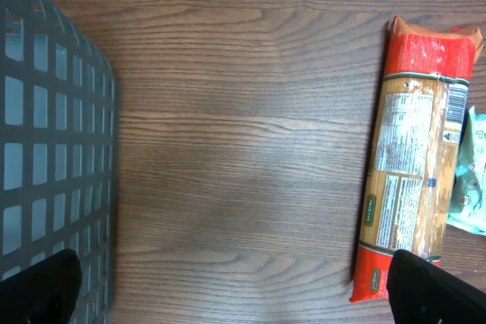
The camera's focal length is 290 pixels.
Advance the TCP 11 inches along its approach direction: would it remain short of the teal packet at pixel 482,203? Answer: no
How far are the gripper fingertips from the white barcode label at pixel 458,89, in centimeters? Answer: roughly 31.8 centimeters
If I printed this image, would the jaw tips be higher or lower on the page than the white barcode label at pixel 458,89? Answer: lower
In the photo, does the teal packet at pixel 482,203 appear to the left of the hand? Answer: no
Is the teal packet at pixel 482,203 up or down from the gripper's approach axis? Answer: down
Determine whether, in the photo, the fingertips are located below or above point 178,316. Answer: above
